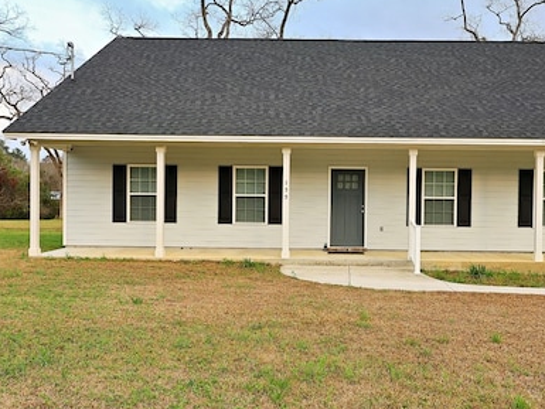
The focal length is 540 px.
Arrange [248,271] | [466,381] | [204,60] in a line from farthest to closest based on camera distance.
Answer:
1. [204,60]
2. [248,271]
3. [466,381]

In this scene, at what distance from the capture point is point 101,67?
49.7ft

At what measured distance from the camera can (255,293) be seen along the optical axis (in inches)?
333

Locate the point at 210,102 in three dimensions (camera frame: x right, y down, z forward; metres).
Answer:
(-1.46, -2.44, 13.16)

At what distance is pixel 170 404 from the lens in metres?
3.97

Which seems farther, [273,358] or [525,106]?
[525,106]

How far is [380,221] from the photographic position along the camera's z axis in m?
13.1

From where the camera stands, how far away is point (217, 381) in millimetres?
4433

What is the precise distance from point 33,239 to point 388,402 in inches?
419

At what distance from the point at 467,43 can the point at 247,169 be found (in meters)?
7.92

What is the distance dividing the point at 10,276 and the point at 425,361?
25.2ft

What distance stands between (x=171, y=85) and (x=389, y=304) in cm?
896

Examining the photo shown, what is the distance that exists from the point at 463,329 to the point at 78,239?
410 inches

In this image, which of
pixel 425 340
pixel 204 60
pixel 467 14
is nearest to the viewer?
pixel 425 340

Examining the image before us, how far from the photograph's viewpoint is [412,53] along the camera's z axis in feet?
50.6

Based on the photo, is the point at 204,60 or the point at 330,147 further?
the point at 204,60

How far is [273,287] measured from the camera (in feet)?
29.5

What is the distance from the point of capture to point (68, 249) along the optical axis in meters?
13.4

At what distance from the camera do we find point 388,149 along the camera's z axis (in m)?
12.3

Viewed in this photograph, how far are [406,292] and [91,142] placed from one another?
768 centimetres

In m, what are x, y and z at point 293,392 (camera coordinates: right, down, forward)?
(0.17, 1.45, 4.14)

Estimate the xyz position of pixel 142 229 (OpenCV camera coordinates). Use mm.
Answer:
(-3177, 635, 13701)

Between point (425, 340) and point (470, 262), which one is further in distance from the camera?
point (470, 262)
